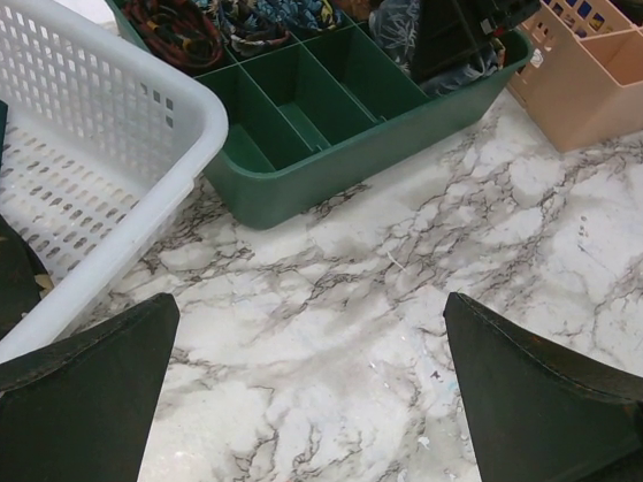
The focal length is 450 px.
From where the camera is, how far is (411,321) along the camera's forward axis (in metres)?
0.343

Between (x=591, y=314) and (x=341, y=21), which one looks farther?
(x=341, y=21)

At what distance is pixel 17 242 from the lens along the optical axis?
0.880ft

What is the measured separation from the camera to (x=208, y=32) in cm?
36.1

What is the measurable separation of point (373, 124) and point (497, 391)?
0.890 ft

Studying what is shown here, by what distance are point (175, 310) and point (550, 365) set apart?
116mm

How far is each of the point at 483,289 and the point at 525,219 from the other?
9.1 cm

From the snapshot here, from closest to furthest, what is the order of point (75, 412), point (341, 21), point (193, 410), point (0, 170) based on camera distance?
point (75, 412), point (193, 410), point (0, 170), point (341, 21)

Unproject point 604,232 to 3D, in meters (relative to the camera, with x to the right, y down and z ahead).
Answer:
(0.267, -0.008, 0.416)

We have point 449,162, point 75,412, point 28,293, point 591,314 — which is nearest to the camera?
point 75,412

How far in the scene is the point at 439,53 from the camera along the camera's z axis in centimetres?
35.2

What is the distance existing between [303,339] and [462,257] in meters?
0.155

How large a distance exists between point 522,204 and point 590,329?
125 mm

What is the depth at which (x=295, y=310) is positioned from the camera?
1.096 ft

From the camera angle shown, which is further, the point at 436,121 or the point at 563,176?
the point at 563,176

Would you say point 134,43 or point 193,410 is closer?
point 193,410

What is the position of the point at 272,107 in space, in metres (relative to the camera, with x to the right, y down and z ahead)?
(-0.037, -0.100, 0.341)

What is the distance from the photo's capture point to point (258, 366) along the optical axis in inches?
12.21

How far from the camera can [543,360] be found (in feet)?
0.286

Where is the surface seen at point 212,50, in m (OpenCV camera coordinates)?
(-0.085, -0.149, 0.355)

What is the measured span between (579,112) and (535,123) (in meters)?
0.053

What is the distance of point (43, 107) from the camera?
35.8 centimetres

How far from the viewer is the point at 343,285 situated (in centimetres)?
35.0
